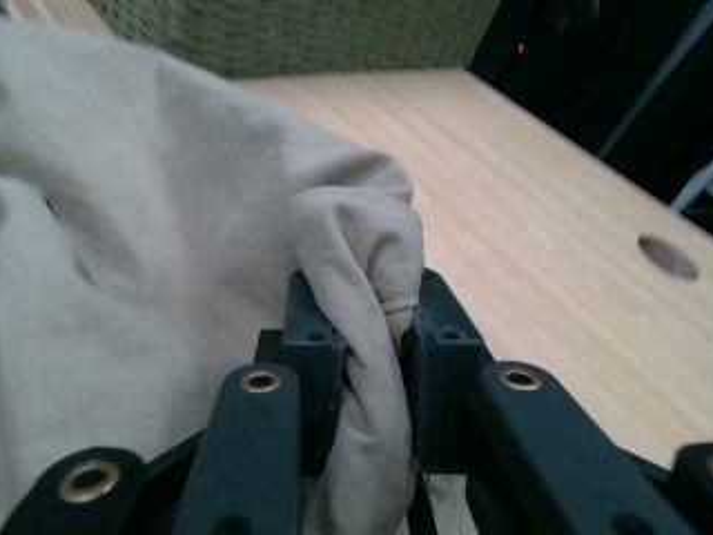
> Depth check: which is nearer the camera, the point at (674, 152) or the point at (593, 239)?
The point at (593, 239).
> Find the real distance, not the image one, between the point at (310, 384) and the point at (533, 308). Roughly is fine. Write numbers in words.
Twenty-four centimetres.
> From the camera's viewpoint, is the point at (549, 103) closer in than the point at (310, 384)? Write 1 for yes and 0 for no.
0
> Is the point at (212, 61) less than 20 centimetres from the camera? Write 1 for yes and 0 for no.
0
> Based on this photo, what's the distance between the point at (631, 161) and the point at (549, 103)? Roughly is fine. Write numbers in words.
Forty-one centimetres.
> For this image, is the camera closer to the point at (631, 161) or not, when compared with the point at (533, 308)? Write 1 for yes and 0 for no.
0
